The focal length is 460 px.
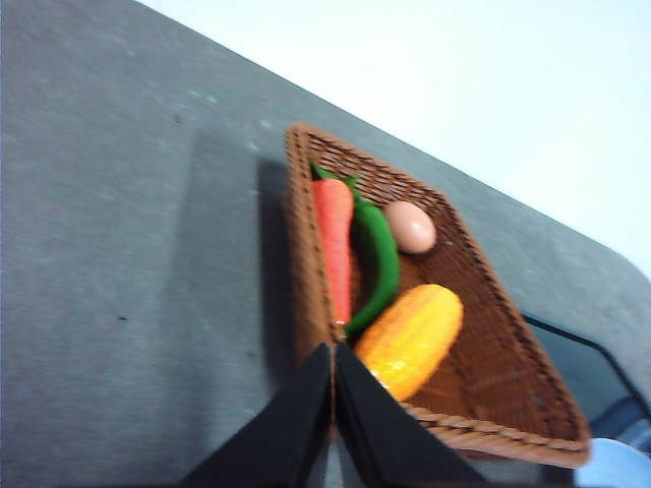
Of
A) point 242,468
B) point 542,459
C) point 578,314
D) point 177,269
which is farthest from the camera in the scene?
point 578,314

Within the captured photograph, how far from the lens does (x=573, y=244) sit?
0.932 meters

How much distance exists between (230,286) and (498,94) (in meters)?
0.671

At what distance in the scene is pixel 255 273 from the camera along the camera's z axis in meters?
0.334

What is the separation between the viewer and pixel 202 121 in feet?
1.537

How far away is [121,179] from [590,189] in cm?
94.2

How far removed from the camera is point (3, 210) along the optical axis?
0.258 metres

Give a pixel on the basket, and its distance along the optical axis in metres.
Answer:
(514, 390), 0.325 metres

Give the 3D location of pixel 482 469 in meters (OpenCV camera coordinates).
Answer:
(0.097, 0.147, 0.303)

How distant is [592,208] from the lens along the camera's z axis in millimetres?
1008

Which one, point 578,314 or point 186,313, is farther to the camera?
point 578,314

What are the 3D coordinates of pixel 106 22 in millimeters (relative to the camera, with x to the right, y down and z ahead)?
(-256, -250, 523)

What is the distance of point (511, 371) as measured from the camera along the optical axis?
0.335 meters

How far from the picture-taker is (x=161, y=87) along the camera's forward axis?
47.4cm

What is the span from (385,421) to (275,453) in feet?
0.066

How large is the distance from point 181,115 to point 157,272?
0.743 feet

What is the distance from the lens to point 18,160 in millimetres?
293

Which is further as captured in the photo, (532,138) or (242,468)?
(532,138)

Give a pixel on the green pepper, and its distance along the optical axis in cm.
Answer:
(378, 259), 36.7 cm
